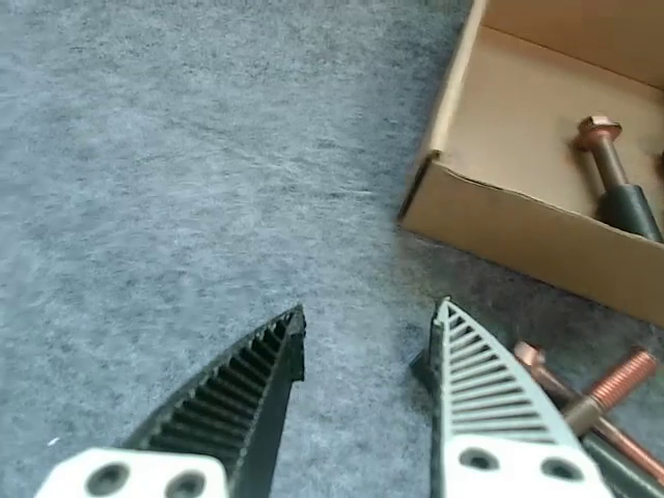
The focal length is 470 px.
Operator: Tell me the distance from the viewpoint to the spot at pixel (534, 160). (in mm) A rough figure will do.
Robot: Close to 226 mm.
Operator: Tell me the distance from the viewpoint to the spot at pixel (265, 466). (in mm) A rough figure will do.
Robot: Close to 93 mm.
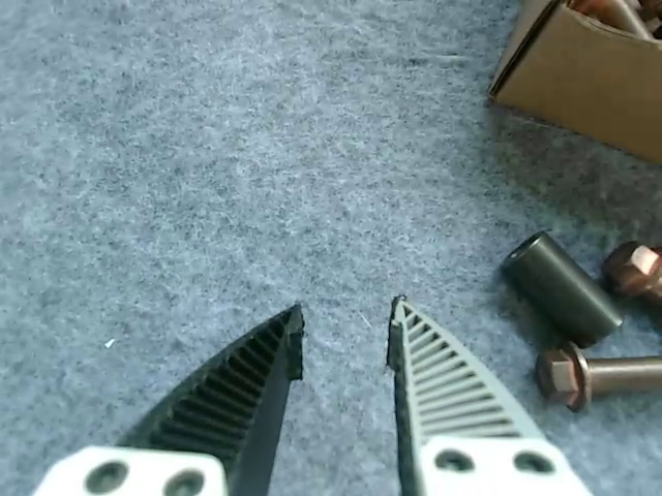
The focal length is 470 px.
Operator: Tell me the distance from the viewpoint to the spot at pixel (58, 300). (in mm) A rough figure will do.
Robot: Close to 149 mm.
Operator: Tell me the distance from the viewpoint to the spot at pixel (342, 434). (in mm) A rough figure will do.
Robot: Close to 141 mm.
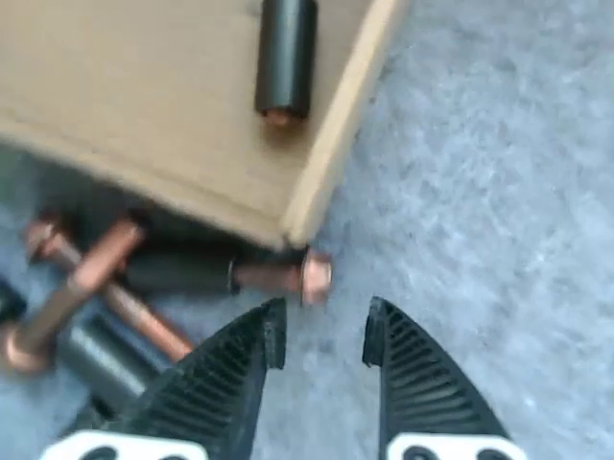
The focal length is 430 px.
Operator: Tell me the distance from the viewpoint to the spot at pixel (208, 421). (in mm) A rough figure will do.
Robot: Close to 82 mm.
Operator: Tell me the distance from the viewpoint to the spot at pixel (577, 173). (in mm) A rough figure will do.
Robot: Close to 138 mm.
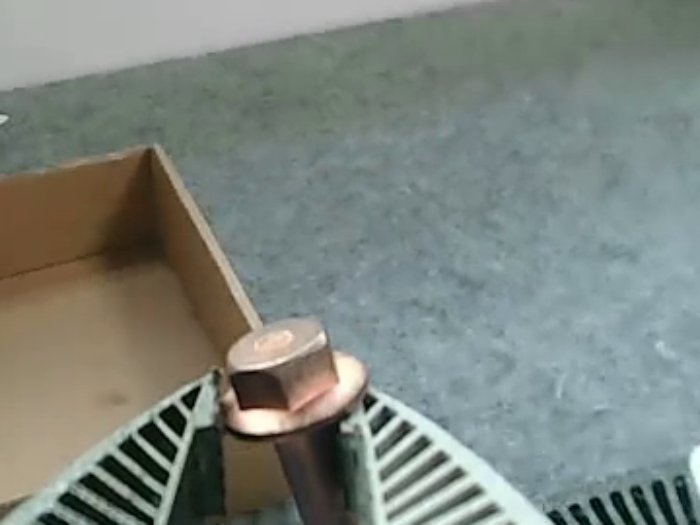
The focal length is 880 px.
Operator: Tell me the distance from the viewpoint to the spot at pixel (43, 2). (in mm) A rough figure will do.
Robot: Close to 467 mm.
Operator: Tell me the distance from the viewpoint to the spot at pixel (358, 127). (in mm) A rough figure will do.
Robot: Close to 472 mm.
